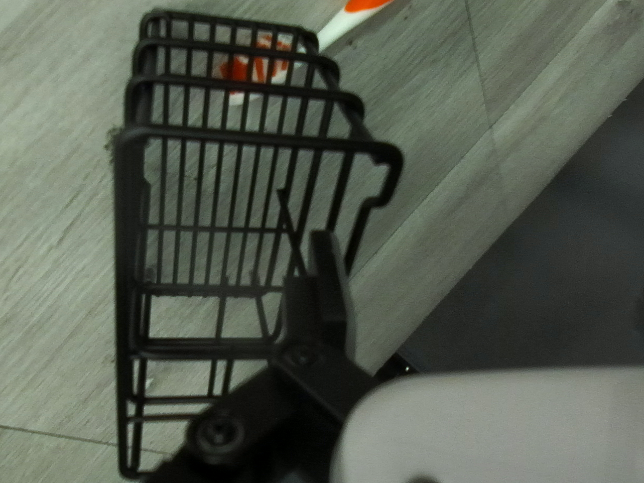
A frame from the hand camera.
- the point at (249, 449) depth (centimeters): 9
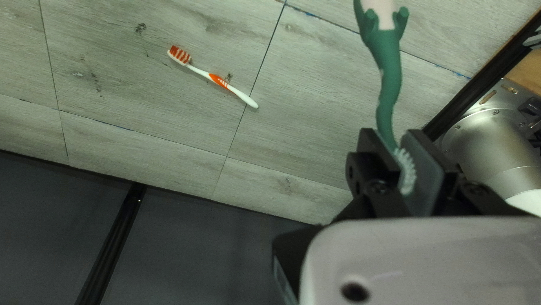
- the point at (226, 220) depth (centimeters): 76
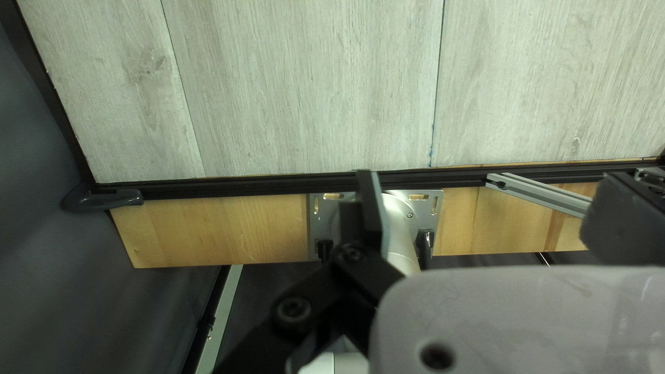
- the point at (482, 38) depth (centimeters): 42
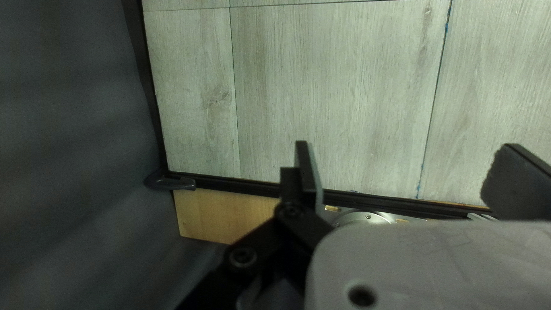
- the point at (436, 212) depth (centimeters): 49
